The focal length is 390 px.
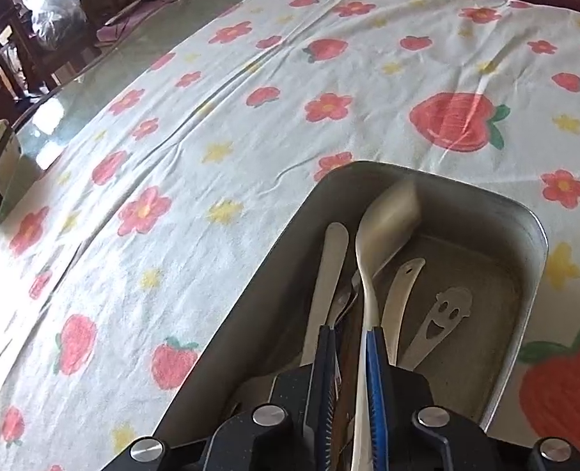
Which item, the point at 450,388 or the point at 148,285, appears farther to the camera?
the point at 148,285

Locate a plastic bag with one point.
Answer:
(48, 4)

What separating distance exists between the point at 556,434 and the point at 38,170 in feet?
2.00

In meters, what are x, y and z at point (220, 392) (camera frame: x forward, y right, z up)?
(0.181, -0.036, -0.076)

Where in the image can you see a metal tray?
(528,273)

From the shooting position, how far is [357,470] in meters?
0.15

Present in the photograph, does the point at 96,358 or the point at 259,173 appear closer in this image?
the point at 96,358

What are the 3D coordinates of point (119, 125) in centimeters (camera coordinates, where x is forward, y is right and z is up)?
(44.5, -21.5, 13.5)

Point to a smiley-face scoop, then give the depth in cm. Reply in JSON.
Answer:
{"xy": [442, 314], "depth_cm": 19.1}

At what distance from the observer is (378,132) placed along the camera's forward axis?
0.30 meters

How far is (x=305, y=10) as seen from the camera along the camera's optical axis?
1.651ft

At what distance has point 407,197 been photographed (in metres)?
0.20

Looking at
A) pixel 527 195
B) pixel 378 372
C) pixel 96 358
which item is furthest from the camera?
pixel 96 358

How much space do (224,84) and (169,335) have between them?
0.951ft

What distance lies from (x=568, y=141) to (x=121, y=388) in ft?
1.21

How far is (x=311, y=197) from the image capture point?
0.20 metres

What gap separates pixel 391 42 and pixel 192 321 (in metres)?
0.35

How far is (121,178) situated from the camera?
36.9 cm

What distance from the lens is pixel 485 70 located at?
31.6 centimetres

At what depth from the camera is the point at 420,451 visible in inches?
2.75
